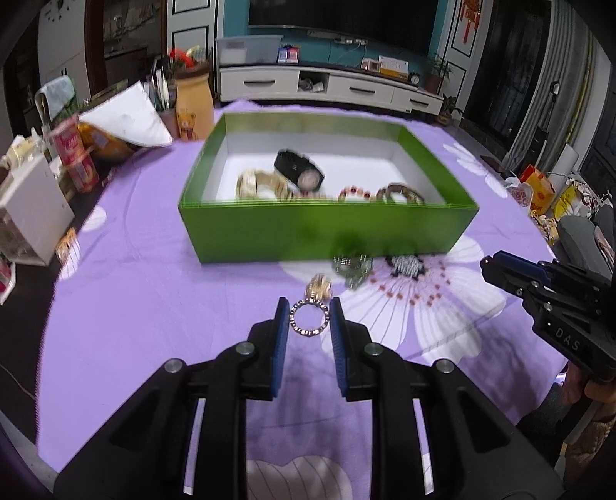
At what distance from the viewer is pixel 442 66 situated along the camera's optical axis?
1588mm

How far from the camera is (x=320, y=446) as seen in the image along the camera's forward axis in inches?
4.69

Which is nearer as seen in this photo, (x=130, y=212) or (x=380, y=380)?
(x=380, y=380)

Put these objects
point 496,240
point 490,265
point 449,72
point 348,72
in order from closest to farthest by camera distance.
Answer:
1. point 490,265
2. point 496,240
3. point 348,72
4. point 449,72

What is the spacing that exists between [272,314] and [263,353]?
10.7 centimetres

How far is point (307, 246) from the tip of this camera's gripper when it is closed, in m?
0.080

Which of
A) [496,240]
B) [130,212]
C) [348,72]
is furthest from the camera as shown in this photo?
[348,72]

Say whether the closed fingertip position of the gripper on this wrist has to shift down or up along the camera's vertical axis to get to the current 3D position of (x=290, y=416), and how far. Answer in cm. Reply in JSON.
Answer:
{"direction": "down", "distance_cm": 8.6}

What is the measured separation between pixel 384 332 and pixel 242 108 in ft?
1.734

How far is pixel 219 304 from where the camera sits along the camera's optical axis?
0.602 feet

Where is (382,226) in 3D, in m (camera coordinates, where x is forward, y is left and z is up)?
(0.194, -0.063, 0.015)

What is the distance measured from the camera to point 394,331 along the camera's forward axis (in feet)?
0.602

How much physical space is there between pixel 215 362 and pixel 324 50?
228.1 centimetres

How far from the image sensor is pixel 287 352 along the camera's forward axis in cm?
16.5

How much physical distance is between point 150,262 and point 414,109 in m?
2.361

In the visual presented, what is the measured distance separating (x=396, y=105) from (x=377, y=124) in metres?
1.922

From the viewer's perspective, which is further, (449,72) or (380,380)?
(449,72)

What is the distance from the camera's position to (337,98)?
1665 mm

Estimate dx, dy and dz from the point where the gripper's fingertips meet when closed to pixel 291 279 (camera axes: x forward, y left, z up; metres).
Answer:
(0.077, 0.014, 0.004)

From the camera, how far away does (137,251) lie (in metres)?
0.203

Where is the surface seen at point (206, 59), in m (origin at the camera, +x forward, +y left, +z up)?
(1.371, 0.833, 1.515)

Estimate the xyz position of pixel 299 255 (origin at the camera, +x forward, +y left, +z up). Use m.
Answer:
(0.212, 0.007, -0.011)

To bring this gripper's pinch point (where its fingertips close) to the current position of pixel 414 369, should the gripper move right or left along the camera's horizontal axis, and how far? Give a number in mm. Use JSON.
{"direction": "right", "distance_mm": 39}

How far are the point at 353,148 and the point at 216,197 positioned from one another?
220 mm

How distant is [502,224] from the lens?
309mm

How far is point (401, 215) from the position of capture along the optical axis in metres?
0.187

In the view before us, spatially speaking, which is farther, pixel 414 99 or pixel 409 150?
pixel 414 99
